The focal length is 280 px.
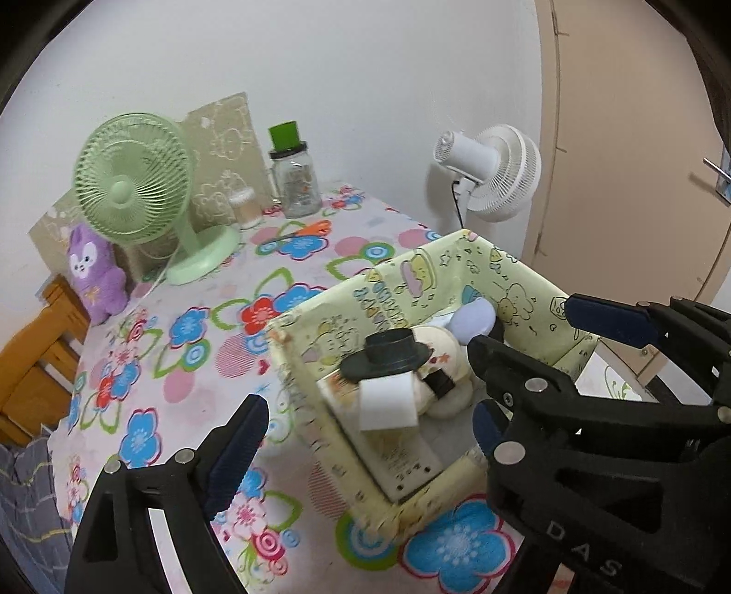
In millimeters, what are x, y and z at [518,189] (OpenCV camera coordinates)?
(359, -261, 571)

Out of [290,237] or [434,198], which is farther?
[434,198]

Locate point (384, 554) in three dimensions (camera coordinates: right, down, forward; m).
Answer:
(0.013, 0.183, 0.141)

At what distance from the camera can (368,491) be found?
0.115m

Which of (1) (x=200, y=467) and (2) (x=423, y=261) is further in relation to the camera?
(2) (x=423, y=261)

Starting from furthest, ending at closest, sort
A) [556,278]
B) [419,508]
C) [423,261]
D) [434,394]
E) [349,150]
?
[556,278], [349,150], [423,261], [434,394], [419,508]

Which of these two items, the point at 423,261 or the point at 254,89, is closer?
the point at 423,261

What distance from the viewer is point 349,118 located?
58.1 centimetres

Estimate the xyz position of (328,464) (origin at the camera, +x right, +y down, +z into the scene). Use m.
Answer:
(-0.018, 0.078, 0.116)

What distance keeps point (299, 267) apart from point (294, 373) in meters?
0.259

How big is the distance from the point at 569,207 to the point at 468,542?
1186 mm

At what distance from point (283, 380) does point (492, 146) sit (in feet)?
2.488

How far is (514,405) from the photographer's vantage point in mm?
70

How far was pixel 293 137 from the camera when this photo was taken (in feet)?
1.423

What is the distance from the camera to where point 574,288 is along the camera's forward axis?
1.014m

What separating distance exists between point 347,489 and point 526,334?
187 millimetres

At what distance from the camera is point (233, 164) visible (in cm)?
51.6

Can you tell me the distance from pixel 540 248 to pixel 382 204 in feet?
3.266

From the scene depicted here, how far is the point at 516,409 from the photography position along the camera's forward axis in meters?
0.068

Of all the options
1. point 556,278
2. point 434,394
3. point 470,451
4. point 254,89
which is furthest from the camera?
point 556,278

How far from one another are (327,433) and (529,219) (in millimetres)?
1327

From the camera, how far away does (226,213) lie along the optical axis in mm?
565

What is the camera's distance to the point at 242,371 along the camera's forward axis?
0.281m
